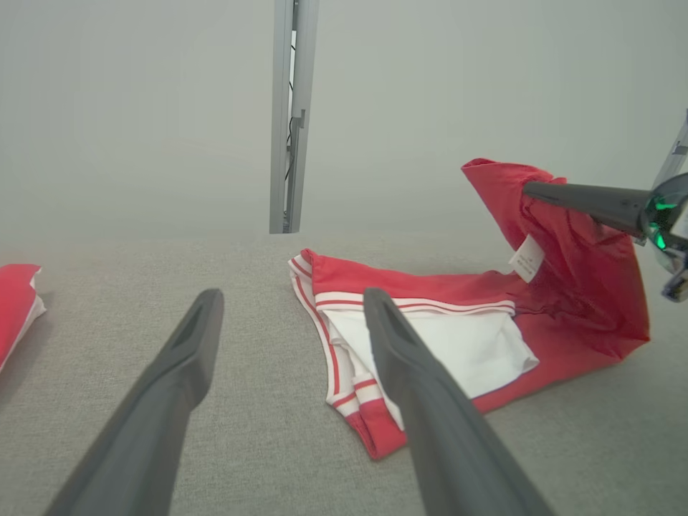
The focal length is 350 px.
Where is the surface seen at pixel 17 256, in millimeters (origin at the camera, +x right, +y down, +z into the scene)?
(-358, -2, 337)

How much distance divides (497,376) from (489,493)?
8.77 inches

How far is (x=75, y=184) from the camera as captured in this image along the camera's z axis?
0.595 m

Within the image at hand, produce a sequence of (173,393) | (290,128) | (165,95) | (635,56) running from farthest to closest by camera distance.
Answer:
(635,56)
(290,128)
(165,95)
(173,393)

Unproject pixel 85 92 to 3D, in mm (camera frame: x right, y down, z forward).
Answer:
(-433, -281, 542)

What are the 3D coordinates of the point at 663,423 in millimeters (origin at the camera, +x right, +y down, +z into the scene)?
(224, 116, 259)

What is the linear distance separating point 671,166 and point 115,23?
128.5 centimetres

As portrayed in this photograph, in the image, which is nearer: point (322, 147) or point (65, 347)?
point (65, 347)

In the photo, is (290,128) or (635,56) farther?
(635,56)

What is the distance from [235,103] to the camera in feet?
2.065

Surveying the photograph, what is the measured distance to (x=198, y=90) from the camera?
0.600m

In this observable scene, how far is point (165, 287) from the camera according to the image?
317mm

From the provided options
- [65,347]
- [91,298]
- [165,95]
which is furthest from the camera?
[165,95]

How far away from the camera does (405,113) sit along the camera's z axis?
743 mm

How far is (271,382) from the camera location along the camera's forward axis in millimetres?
231

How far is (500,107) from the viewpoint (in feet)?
2.594

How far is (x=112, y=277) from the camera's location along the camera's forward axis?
32.3cm

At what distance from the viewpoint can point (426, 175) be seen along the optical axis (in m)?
0.816

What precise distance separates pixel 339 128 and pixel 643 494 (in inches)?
26.48

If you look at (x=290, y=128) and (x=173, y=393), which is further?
(x=290, y=128)

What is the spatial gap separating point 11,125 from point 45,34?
0.532 feet

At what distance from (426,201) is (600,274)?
22.76 inches

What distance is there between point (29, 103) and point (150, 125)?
0.193 metres
